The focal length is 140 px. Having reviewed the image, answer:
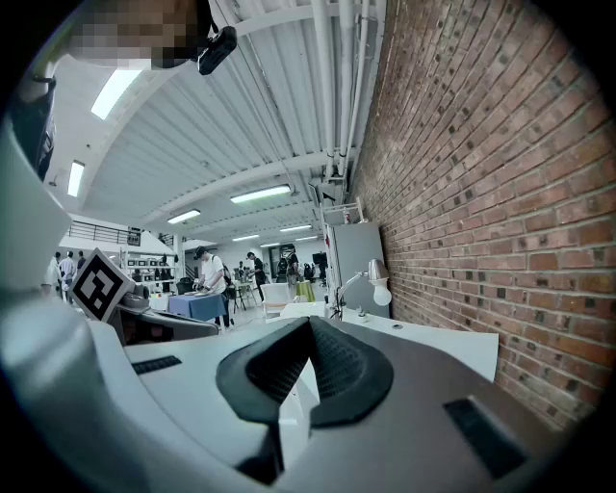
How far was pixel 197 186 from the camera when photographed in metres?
2.496

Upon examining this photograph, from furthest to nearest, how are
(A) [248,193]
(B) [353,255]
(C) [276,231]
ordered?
1. (C) [276,231]
2. (A) [248,193]
3. (B) [353,255]

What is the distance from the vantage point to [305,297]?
3689 mm

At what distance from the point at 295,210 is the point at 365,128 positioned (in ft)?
10.190

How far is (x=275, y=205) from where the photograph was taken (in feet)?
13.349

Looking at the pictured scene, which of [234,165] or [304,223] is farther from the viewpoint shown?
[304,223]

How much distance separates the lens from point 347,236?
1522mm

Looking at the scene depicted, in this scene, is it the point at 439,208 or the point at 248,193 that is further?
the point at 248,193

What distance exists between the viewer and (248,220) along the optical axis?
438.5 cm

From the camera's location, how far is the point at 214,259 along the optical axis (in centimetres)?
227.6

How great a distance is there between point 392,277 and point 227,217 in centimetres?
468.2

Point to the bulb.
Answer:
[383,295]

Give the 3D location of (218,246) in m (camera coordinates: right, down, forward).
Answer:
(-3.278, 0.028, 4.717)

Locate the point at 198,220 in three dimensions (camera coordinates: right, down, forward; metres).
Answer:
(-3.564, -0.814, 3.992)

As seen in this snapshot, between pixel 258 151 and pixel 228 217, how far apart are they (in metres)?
2.946

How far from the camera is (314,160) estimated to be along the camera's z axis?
216.0 centimetres

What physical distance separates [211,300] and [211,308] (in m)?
0.121

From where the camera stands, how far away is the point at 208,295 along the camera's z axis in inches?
80.83
